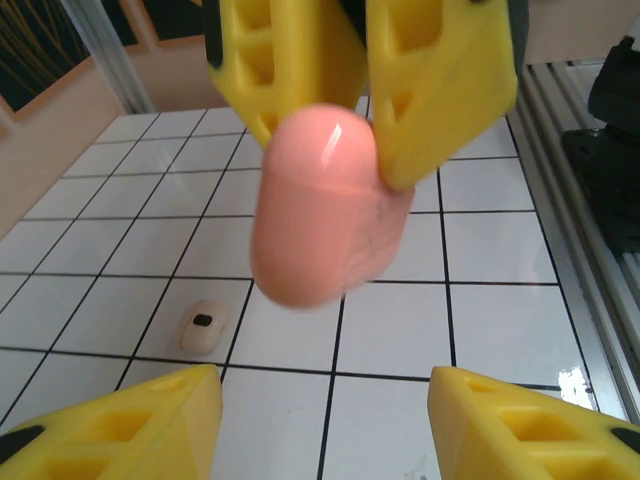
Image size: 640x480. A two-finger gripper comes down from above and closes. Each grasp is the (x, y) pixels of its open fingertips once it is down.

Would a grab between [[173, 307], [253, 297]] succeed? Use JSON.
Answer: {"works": false, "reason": "slips"}

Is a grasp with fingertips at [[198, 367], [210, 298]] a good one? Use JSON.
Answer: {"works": true}

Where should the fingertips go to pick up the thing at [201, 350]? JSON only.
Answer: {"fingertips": [[170, 355], [238, 306]]}

